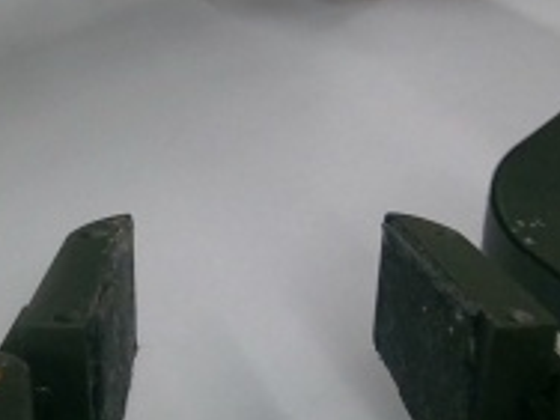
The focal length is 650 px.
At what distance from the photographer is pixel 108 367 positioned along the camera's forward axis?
0.08 meters

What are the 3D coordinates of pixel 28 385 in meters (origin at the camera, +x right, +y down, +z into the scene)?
(-0.027, 0.019, 0.066)

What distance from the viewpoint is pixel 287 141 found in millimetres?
247

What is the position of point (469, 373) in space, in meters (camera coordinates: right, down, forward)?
(0.022, 0.019, 0.077)

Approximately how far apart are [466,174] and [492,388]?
0.518 ft

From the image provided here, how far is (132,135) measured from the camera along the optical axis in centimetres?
26.2

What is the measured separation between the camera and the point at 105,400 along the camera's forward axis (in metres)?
0.08

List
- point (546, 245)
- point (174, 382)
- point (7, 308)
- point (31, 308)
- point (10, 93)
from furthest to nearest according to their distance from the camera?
point (10, 93), point (7, 308), point (174, 382), point (546, 245), point (31, 308)

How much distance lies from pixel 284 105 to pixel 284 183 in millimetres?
40

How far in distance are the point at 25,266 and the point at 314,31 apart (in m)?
0.16

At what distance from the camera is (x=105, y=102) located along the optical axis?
0.28 metres

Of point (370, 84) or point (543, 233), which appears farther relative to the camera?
point (370, 84)

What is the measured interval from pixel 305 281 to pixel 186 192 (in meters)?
0.06

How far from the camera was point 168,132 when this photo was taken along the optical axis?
0.26 m

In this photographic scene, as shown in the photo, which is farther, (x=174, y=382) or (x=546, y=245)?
(x=174, y=382)

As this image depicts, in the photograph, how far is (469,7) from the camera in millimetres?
279

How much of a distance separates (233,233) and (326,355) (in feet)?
0.18

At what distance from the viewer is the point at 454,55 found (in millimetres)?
263

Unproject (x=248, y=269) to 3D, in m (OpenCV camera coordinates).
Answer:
(-0.011, 0.020, 0.214)

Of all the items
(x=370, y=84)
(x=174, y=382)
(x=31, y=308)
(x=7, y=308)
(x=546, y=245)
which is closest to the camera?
(x=31, y=308)

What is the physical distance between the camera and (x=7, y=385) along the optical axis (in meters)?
0.07

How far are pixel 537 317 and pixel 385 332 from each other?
0.04m
